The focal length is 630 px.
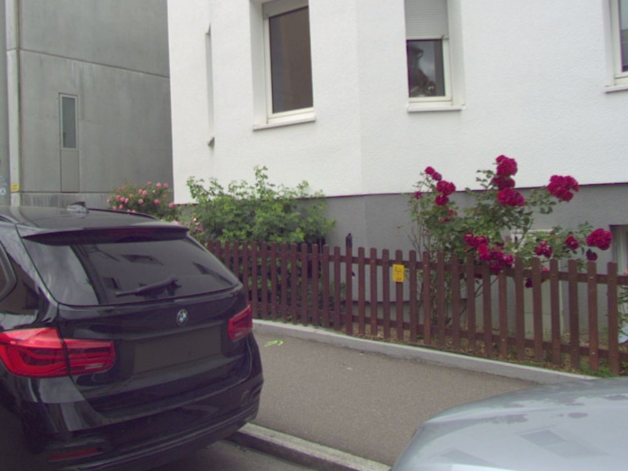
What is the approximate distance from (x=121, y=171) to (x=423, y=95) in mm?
9054

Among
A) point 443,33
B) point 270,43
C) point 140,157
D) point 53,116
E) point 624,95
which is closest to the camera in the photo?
point 624,95

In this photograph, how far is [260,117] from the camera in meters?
7.73

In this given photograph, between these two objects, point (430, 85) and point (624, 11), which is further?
point (430, 85)

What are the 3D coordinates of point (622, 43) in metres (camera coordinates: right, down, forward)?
(2.94, -1.82, 6.62)

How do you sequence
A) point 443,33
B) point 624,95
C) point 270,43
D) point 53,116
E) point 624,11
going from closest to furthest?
point 624,95 < point 624,11 < point 443,33 < point 270,43 < point 53,116

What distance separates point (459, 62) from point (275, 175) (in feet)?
7.79

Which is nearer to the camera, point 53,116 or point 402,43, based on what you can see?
point 402,43

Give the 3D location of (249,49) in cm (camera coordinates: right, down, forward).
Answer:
(-79, -221, 761)

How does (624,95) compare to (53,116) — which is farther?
(53,116)

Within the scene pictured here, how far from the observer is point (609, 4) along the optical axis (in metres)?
6.39

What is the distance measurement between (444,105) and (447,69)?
389 millimetres

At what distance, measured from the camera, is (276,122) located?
25.6ft

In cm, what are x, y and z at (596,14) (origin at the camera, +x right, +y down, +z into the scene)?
(260, -202, 634)

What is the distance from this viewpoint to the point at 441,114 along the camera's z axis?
7013 millimetres

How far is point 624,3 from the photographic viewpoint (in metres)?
6.70

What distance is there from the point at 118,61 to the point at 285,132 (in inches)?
337

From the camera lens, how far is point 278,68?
789 centimetres

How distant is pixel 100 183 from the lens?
13.8m

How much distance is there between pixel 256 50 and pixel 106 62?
7634 mm

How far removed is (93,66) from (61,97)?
118 centimetres

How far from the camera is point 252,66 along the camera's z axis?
762cm

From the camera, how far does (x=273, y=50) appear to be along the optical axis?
25.7 ft
